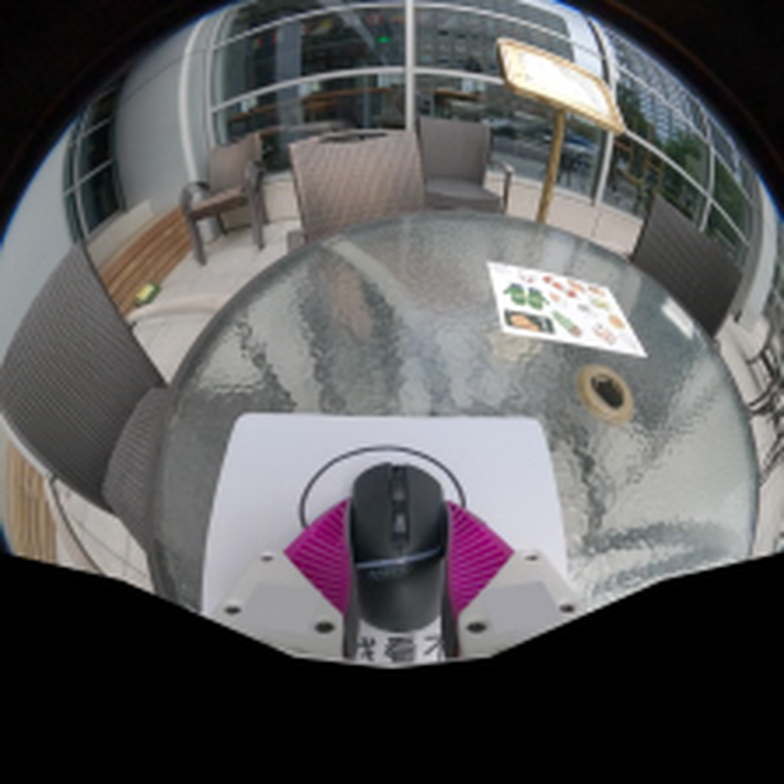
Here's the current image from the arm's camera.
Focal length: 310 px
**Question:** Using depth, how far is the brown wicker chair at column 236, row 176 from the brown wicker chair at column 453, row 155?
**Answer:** 177.3 cm

